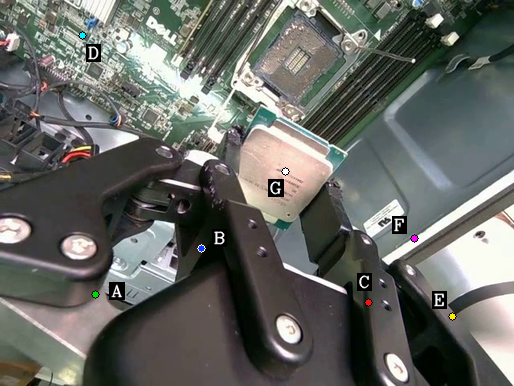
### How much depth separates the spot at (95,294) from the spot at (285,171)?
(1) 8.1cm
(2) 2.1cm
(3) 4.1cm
(1)

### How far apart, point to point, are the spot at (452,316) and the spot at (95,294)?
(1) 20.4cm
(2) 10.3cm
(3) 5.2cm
(2)

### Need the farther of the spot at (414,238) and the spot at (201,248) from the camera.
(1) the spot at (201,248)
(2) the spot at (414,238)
(2)

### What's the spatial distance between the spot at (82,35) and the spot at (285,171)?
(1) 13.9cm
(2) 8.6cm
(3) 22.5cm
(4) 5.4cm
(3)

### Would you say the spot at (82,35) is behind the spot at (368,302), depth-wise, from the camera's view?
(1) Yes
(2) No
(1)

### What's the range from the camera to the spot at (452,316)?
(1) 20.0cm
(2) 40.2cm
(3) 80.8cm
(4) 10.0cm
(4)

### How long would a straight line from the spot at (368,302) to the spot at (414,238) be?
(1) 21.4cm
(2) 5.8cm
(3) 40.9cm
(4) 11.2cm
(4)

